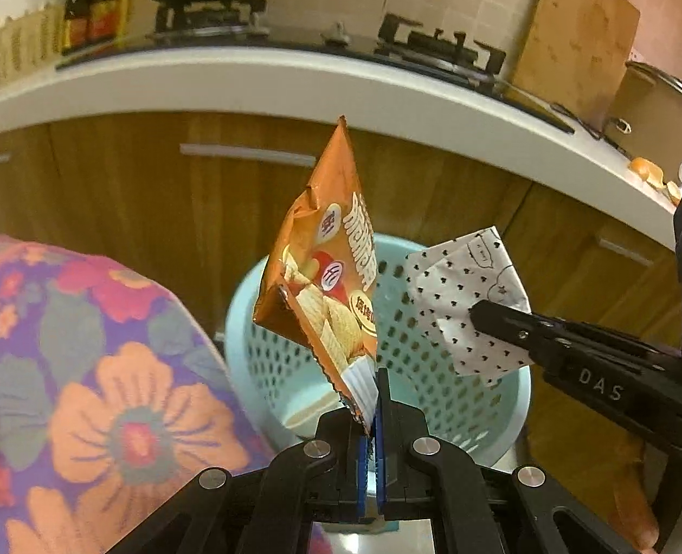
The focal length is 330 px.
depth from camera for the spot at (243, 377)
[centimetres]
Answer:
~21.8 centimetres
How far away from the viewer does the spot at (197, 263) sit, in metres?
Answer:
~0.428 metres
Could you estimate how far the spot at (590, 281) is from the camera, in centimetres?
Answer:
~39.6 centimetres
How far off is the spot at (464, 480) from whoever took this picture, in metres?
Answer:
~0.059 metres
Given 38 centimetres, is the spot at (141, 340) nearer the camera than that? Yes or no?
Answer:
Yes
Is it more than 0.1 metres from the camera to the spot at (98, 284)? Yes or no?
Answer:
Yes
